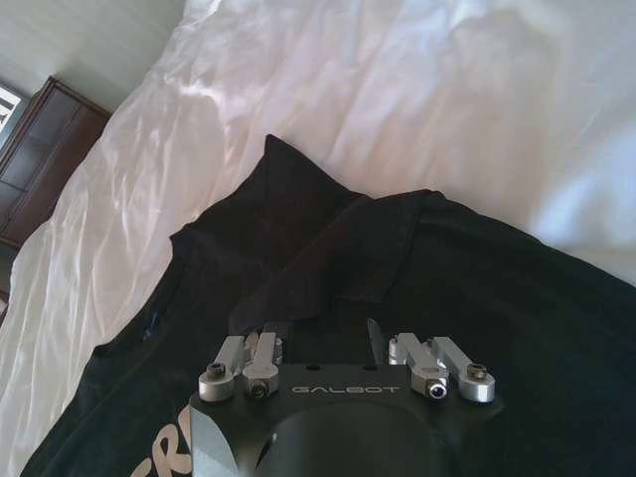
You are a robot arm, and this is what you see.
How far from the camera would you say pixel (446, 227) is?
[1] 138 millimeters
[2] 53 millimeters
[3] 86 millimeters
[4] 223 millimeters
[4] 223 millimeters

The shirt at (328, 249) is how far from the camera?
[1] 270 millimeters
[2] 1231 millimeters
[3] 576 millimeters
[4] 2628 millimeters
[1] 270 millimeters

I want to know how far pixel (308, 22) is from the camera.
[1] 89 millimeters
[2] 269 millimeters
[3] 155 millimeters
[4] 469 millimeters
[4] 469 millimeters

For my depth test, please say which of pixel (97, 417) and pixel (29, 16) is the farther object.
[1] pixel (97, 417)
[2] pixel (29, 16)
[2] pixel (29, 16)

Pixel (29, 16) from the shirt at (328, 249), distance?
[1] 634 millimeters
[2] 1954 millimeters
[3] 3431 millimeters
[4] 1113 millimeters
[3] 3431 millimeters

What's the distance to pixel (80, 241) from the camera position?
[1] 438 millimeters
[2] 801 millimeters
[2] 801 millimeters

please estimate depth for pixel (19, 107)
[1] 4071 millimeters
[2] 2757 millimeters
[2] 2757 millimeters

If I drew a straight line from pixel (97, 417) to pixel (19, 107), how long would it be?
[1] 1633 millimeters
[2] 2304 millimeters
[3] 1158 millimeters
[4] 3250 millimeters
[4] 3250 millimeters

